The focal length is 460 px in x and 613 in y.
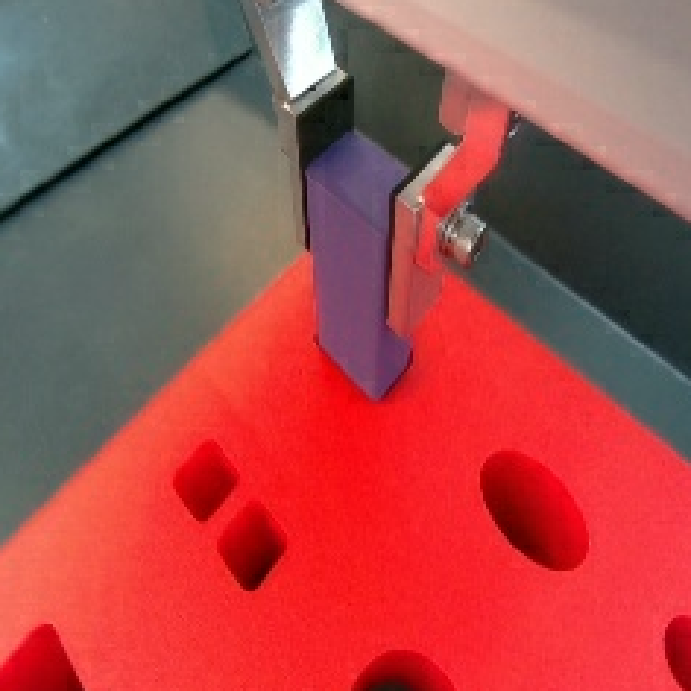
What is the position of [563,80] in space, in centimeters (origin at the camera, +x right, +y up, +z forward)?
(3.2, 2.9, 6.6)

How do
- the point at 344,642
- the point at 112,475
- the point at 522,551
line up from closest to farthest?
1. the point at 344,642
2. the point at 112,475
3. the point at 522,551

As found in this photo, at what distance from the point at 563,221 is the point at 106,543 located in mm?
243

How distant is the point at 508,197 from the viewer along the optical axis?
0.873 feet

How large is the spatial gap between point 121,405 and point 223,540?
0.109 metres

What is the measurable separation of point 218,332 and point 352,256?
0.132m

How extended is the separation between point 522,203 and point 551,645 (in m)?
0.185

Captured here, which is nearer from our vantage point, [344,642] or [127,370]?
[344,642]

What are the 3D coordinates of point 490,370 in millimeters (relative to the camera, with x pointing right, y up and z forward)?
(56, -7, 176)

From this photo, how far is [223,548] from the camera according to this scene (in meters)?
0.150

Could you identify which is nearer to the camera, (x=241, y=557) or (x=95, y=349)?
(x=241, y=557)

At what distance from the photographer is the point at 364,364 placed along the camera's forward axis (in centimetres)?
16.2

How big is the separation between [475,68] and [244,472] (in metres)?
0.120

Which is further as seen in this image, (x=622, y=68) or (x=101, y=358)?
(x=101, y=358)

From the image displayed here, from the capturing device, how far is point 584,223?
243 mm

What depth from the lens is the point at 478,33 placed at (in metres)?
0.072

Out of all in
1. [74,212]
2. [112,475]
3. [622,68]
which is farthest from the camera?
[74,212]

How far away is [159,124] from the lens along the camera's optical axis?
1.089 feet

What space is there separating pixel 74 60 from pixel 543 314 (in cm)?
32.7

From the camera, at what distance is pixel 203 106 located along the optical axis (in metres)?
0.342

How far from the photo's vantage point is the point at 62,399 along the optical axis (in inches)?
8.98

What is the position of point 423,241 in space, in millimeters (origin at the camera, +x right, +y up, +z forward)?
(20, 20, 116)

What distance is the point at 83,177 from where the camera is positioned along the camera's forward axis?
1.003ft
